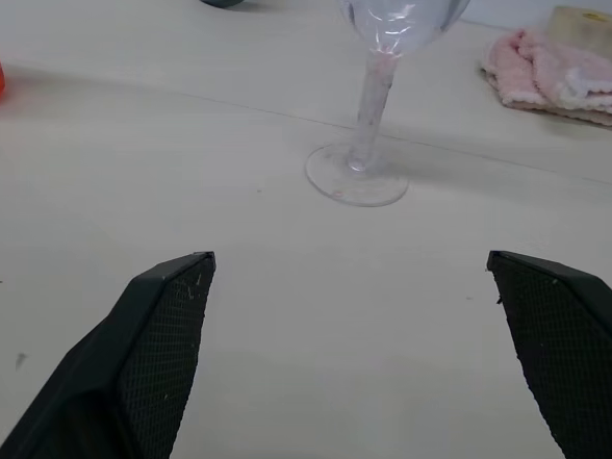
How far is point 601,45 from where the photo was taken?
517mm

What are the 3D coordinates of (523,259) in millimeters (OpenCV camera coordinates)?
(48, 7, 90)

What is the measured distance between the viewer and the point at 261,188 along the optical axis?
260mm

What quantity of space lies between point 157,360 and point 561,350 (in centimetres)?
7.1

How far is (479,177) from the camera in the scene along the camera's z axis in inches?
11.76

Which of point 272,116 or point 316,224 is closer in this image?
point 316,224

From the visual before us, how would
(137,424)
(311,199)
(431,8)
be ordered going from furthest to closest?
(311,199) → (431,8) → (137,424)

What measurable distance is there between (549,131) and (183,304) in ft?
1.312

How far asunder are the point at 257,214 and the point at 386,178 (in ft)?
0.318

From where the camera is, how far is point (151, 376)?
6.6cm

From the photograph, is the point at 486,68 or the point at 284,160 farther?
the point at 486,68

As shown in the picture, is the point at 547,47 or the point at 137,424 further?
the point at 547,47

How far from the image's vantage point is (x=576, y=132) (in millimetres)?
381

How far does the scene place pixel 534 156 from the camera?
1.100 ft

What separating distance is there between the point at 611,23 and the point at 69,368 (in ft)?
2.219

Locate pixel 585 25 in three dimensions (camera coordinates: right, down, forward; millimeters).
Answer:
(355, -259, 512)

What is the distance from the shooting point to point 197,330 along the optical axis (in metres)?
0.090

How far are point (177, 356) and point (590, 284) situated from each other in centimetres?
7.7

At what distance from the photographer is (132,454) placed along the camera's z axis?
62 millimetres

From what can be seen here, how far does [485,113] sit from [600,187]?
0.405 feet

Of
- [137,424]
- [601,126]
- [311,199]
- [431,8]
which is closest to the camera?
[137,424]

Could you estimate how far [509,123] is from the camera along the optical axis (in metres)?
0.381

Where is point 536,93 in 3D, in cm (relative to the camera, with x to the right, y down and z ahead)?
(22.9, -13.5, 40.2)
